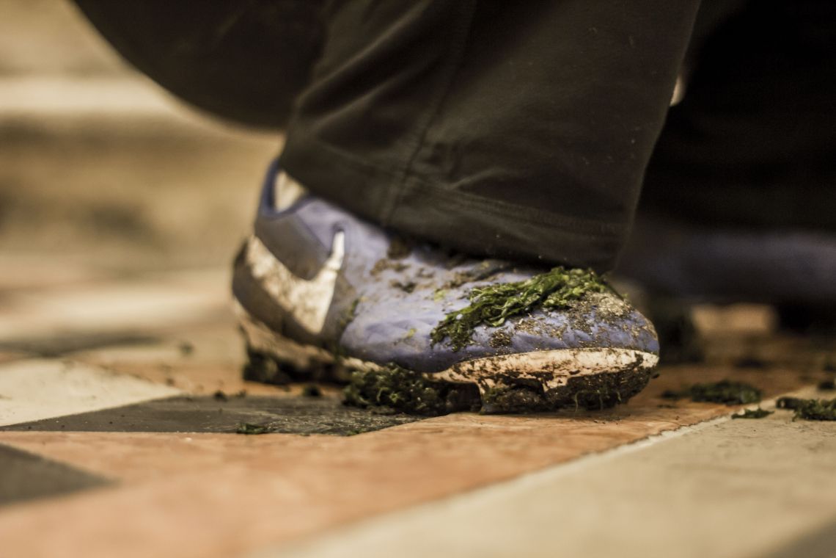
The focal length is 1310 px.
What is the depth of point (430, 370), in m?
0.843
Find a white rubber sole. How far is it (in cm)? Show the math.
Position in the image: (465, 371)
Edge pixels: (248, 345), (649, 371)
Size in the image = sqrt((649 - 248)**2 + (371 - 345)**2) = 402 px
Actual size ~ 25.3 cm
Distance from the camera = focal length * actual size / size in the image = 1310 * 25.3 / 402 = 82.4 cm
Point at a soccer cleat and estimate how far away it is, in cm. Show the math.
Position in the image: (426, 320)
Edge pixels: (236, 280), (654, 364)
Size in the image = sqrt((654 - 236)**2 + (364 - 280)**2) = 426 px
Actual size ~ 28.0 cm
Distance from the camera = focal length * actual size / size in the image = 1310 * 28.0 / 426 = 86.1 cm
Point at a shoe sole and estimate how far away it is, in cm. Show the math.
Position in the image: (459, 379)
Edge pixels: (248, 366), (643, 385)
Size in the image = sqrt((643 - 248)**2 + (385 - 366)**2) = 395 px
Actual size ~ 25.2 cm
Distance from the camera = focal length * actual size / size in the image = 1310 * 25.2 / 395 = 83.6 cm
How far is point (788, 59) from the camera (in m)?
1.190
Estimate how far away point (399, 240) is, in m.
0.909
